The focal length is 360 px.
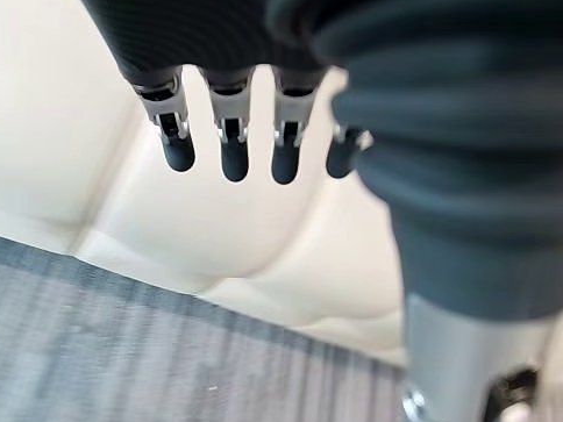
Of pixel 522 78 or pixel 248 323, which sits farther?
pixel 248 323

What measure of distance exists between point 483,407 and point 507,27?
0.063 meters

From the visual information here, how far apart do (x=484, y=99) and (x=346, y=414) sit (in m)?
0.819

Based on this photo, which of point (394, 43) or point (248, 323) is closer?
point (394, 43)

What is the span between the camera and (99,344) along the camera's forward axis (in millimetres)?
530

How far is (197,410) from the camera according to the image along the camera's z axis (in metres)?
0.571

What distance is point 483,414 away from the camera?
2.57 inches

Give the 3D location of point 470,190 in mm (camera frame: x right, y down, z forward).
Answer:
(26, -3, 50)

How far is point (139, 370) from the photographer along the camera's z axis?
0.545 m

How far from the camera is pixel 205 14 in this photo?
73 millimetres

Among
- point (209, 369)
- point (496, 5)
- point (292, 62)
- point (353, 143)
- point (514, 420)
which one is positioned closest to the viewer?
point (496, 5)

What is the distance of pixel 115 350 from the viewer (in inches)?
21.17

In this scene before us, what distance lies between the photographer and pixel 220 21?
7.5 cm

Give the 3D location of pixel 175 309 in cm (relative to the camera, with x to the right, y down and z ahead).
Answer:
(-17.6, 16.5, 60.0)

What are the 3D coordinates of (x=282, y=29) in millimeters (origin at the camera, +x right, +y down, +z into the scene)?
(0, -31, 65)

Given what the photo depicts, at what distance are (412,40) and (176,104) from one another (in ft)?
0.371

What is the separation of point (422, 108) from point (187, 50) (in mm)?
57

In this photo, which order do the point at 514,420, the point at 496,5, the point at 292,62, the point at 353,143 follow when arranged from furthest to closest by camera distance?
the point at 353,143 → the point at 292,62 → the point at 514,420 → the point at 496,5

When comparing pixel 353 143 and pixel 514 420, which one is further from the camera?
pixel 353 143

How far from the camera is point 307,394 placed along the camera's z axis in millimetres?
694

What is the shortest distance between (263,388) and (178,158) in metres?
0.583

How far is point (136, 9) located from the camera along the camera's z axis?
0.073m

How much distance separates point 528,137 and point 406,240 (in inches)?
0.93
